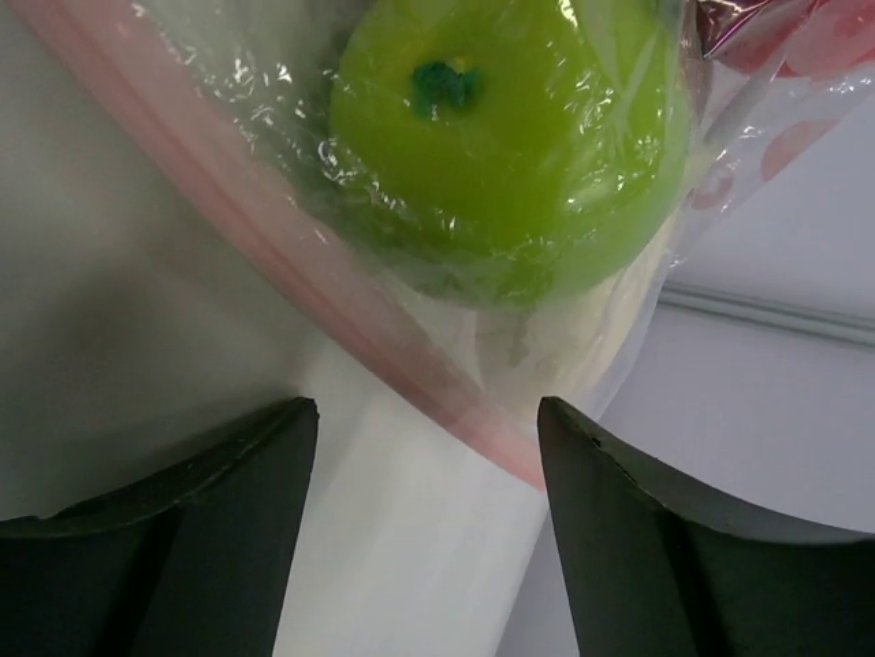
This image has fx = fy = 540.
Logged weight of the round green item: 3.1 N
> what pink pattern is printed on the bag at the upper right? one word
Dots
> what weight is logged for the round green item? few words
3.1 N
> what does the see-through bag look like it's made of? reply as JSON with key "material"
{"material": "plastic"}
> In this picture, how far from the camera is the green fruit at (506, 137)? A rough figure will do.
4 inches
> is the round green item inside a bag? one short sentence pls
Yes, it's inside a bag.
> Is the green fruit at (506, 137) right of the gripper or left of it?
right
